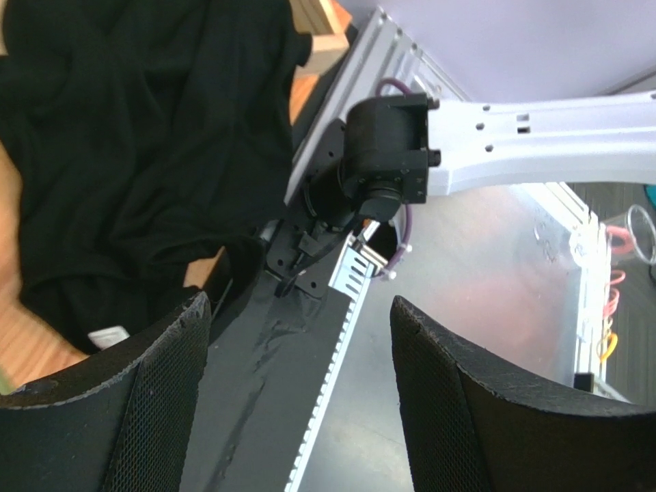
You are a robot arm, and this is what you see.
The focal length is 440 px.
Q: Compute the depth of pixel (545, 121) in camera coordinates.
A: 32.2 cm
Q: Compute the depth of pixel (113, 139) in camera coordinates.
A: 32.2 cm
Q: Compute the depth of pixel (404, 309) in camera coordinates.
A: 13.3 cm
Q: Compute the depth of pixel (635, 285) in camera coordinates.
A: 278.3 cm
Q: Compute the depth of pixel (366, 117) in camera coordinates.
A: 34.8 cm
